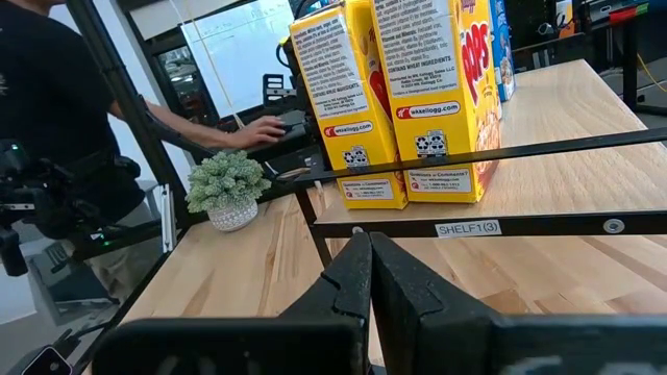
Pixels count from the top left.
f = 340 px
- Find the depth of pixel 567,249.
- 13.7 in
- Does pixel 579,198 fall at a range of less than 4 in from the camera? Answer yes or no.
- no
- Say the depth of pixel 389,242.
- 3.8 in
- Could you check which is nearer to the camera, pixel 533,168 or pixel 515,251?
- pixel 533,168
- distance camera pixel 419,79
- 6.7 in
